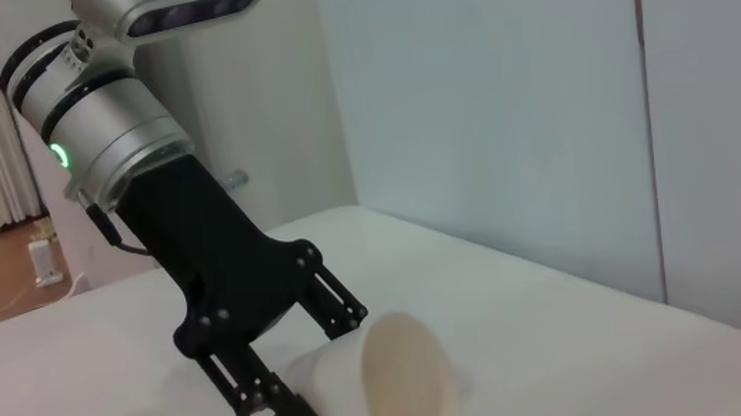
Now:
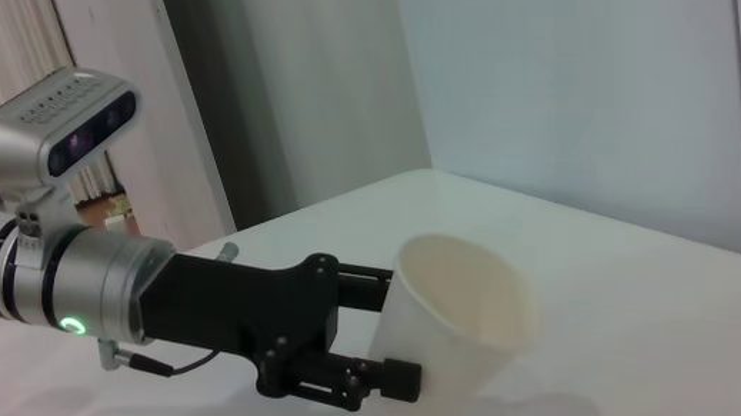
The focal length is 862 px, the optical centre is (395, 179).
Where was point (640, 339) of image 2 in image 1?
[548, 383]
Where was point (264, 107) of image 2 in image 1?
[194, 135]
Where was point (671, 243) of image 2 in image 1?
[584, 286]
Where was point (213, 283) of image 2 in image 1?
moved
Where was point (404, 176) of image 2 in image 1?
[330, 211]
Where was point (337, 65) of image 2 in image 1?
[268, 95]
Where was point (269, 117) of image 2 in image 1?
[199, 145]
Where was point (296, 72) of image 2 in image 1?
[227, 101]
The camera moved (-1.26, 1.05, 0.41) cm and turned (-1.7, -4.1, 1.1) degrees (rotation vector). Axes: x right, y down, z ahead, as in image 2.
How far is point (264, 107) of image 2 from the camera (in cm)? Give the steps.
In image 1: (194, 135)
Lens distortion: small
Corrected for the turn = (194, 135) rotated by (1.7, 4.1, -1.1) degrees = (257, 113)
Shift in x = 257 - 264 = -7 px, too small to triangulate
Depth by eye ~ 162.9 cm
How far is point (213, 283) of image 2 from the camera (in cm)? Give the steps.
In image 1: it moved, so can't triangulate
Depth by eye ~ 42.4 cm
